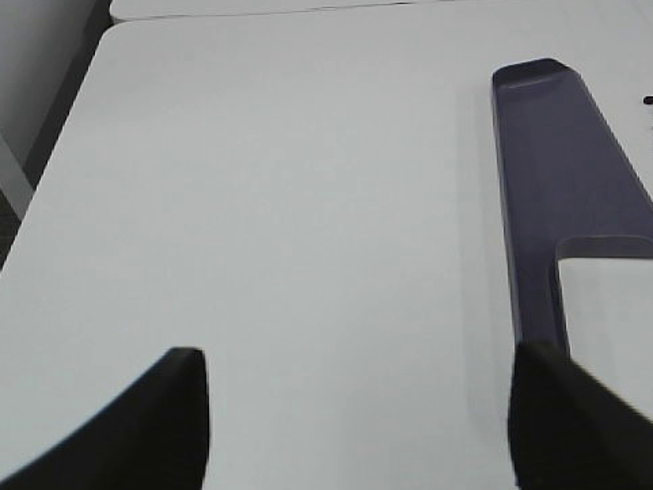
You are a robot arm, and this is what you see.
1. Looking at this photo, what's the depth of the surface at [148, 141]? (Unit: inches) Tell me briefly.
Looks like 22.6in.
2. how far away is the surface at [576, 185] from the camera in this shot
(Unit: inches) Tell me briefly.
19.6in or so.
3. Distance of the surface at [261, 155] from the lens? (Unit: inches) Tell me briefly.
I'd estimate 21.6in.
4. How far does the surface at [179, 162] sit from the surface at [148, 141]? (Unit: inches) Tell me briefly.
About 1.7in apart.
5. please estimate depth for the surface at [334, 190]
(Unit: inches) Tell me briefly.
It's 20.3in away.
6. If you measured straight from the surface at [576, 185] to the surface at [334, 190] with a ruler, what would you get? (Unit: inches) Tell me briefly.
I'd say 7.2in.
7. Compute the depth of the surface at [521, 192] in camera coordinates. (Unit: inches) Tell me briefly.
Estimated at 19.6in.
